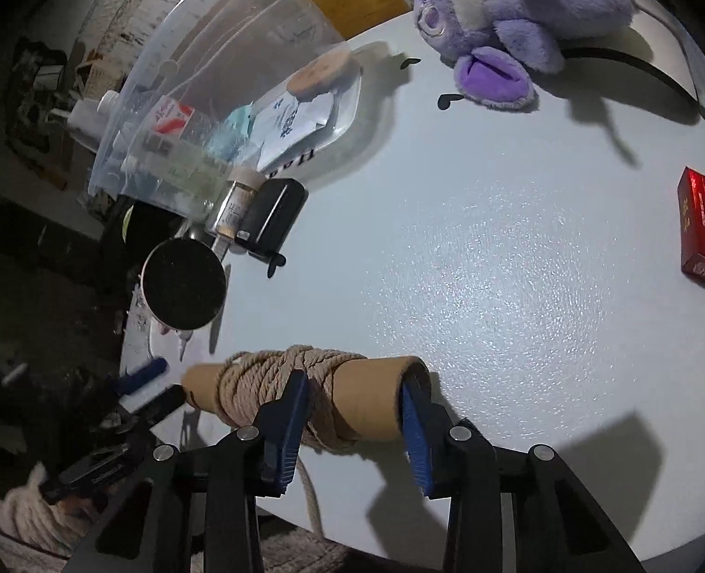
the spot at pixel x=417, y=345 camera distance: 0.16m
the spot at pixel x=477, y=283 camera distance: 0.15m
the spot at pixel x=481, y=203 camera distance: 0.17m
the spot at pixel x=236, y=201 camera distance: 0.30m
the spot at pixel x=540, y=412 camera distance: 0.11m
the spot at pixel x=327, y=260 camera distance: 0.23m
